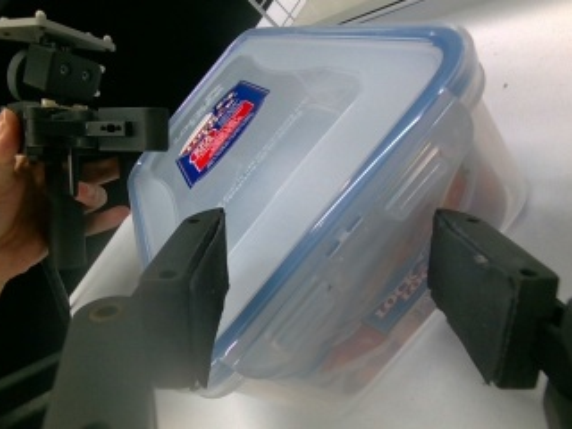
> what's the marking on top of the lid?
blue and red label with white lettering
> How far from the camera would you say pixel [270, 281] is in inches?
~3.8 inches
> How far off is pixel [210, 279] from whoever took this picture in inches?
~3.1 inches
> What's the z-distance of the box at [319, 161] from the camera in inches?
~4.4 inches
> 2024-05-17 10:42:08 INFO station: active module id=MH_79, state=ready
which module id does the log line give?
The active module id is MH_79.
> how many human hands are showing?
one
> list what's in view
clear plastic container with lid, black gripper jaws, a hand, black mechanical device, white surface
